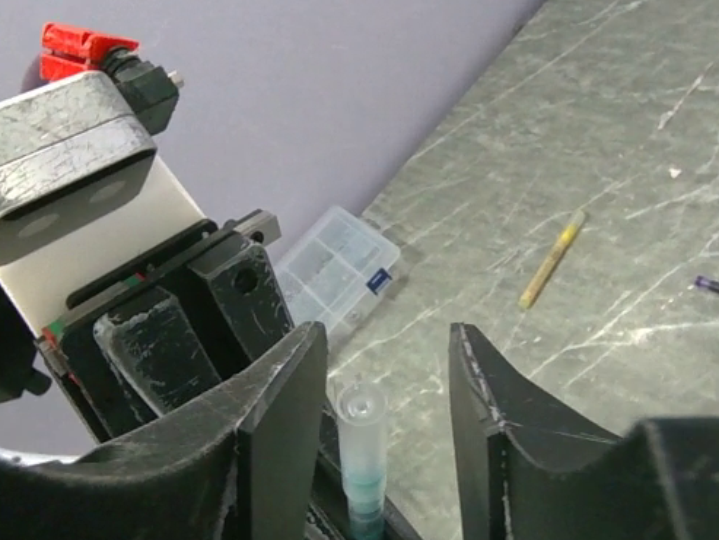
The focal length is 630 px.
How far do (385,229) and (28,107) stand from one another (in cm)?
63.8

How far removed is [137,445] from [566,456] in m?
0.052

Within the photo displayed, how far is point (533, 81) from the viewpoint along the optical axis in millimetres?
792

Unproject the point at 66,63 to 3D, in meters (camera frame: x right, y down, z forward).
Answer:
(-0.078, -0.055, 0.173)

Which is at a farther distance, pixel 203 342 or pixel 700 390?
pixel 700 390

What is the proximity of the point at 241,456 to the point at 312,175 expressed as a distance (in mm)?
711

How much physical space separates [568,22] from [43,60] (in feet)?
2.599

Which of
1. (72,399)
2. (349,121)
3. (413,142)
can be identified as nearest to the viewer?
(72,399)

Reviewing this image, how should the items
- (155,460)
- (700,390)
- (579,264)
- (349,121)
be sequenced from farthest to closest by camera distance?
(349,121) → (579,264) → (700,390) → (155,460)

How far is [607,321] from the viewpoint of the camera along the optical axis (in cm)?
56.2

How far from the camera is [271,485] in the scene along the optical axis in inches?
3.99

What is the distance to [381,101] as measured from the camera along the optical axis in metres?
0.801

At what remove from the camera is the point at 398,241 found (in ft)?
2.472

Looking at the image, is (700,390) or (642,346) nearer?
(700,390)

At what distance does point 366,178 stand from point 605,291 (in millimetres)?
364

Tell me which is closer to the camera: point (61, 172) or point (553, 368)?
point (61, 172)

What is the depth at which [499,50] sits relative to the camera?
0.878 metres

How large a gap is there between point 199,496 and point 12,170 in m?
0.105

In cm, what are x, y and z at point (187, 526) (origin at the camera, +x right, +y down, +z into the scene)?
(-1.7, 2.5, 6.4)

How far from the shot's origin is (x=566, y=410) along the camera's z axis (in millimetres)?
90

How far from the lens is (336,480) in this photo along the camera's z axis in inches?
7.57

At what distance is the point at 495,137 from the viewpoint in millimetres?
768

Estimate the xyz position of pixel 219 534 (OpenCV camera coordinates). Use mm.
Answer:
(-16, 30, 74)
